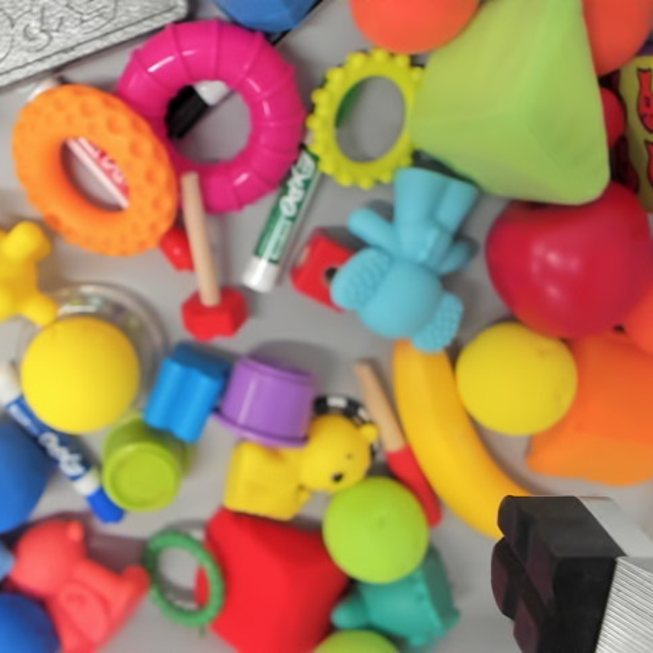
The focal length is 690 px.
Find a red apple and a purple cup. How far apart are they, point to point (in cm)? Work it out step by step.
Red apple: at (570, 268), depth ≈ 32.7 cm
Purple cup: at (265, 408), depth ≈ 37.0 cm
Gap in the image plane ≈ 15.9 cm
Depth gap = 37.0 - 32.7 = 4.3 cm
Straight-line distance = √(gap in the image plane² + depth gap²) = √(15.9² + 4.3²) = 16.5 cm
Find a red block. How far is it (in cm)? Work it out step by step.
Location: (283, 578)
Opposite edges: (226, 580), (347, 580)
Apparent span = 347 - 226 = 121 px
Real span ≈ 7.5 cm
Depth = focal length × real span / apparent span = 690 × 7.5 / 121 = 42.8 cm
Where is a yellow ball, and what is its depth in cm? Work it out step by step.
Location: (516, 373)
Opposite edges: (495, 430), (534, 332)
Apparent span = √((534 - 495)² + (430 - 332)²) = 105 px
Real span ≈ 5.6 cm
Depth = focal length × real span / apparent span = 690 × 5.6 / 105 = 36.8 cm
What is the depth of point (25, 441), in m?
0.400
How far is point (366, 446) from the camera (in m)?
0.403
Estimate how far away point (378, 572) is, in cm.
39.3
